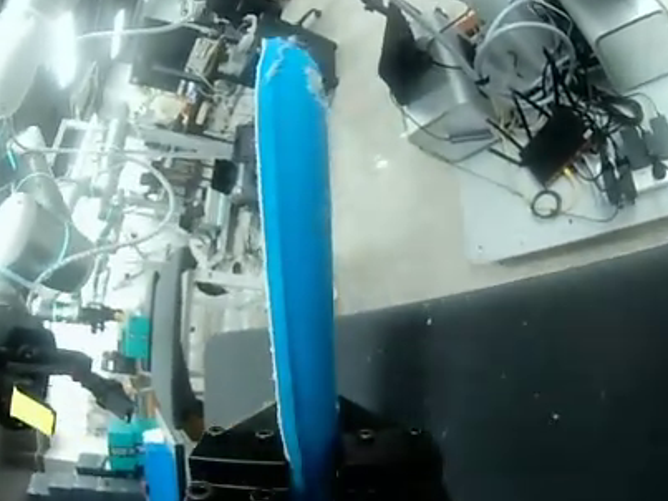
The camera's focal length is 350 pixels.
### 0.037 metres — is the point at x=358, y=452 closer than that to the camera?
nope

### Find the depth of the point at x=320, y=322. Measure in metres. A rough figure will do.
It's roughly 0.07 metres from the lens.

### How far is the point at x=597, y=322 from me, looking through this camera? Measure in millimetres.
That's 129 millimetres.

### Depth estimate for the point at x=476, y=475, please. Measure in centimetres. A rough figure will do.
Somewhere near 16 centimetres.

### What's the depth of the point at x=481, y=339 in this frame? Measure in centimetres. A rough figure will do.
That's 19 centimetres.

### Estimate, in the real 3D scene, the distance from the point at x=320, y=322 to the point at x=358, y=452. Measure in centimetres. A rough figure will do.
4 centimetres or so.

